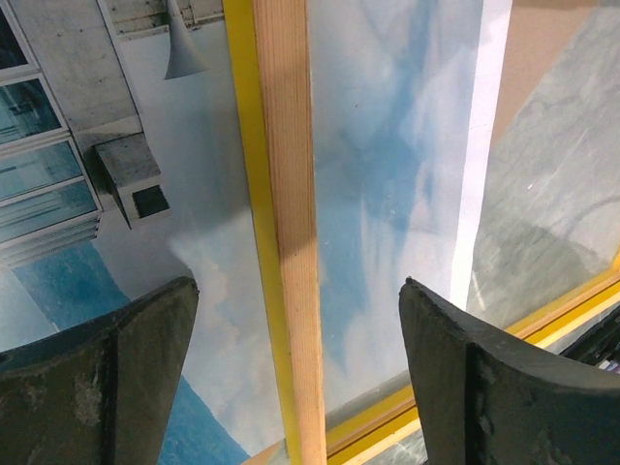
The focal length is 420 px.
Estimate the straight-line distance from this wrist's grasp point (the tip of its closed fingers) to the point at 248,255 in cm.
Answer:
2.2

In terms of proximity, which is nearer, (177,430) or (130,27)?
(130,27)

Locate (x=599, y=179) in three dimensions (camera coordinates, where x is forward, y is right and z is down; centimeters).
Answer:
(27.4, 19.1, -3.5)

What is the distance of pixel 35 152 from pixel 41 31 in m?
0.030

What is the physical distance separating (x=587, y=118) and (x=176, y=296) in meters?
0.237

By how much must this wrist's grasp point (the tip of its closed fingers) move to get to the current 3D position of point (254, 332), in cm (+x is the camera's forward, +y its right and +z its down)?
(3.0, -1.8, 2.5)

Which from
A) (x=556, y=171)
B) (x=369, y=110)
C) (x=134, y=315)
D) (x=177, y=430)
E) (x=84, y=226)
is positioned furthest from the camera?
(x=556, y=171)

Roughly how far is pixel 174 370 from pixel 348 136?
0.099 metres

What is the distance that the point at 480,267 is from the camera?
0.836 ft

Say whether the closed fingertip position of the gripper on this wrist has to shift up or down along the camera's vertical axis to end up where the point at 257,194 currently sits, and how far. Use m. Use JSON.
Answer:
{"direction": "up", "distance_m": 0.031}

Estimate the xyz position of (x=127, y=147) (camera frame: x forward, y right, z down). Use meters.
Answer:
(0.118, -0.052, -0.024)

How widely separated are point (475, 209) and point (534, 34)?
82mm

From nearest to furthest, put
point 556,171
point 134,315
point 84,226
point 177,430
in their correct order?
point 134,315 → point 84,226 → point 177,430 → point 556,171

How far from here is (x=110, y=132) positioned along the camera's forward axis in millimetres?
114

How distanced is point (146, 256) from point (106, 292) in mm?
18

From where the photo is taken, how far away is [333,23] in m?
0.129

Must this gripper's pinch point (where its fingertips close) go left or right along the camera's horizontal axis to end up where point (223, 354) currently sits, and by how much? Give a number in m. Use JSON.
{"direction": "left", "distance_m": 0.031}

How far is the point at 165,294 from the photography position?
0.123 meters

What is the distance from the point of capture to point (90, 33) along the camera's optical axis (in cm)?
10.1

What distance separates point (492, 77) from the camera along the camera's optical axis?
17.3 centimetres

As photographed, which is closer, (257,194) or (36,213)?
(36,213)

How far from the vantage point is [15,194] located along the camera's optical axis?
0.363 ft

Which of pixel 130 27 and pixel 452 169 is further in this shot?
pixel 452 169

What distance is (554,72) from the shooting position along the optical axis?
0.198 m

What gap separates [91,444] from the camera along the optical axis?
80 mm

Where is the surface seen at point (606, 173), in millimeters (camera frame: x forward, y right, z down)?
(275, 198, -39)

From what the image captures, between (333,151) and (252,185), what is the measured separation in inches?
1.30
